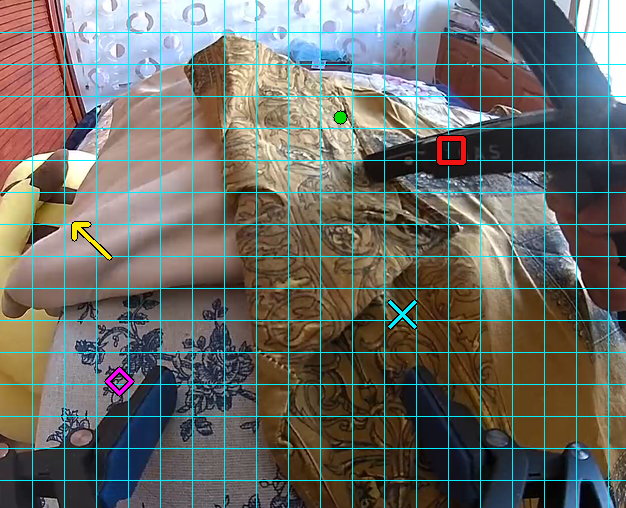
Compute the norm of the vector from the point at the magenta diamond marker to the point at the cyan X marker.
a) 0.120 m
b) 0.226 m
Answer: a)
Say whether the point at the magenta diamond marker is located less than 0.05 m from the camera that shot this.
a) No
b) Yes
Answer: a)
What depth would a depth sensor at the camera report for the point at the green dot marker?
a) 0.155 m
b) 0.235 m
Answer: b)
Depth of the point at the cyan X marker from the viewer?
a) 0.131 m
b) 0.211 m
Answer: a)
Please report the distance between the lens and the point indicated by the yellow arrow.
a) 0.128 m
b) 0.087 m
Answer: a)
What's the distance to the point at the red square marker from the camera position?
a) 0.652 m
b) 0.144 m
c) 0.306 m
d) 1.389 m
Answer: b)
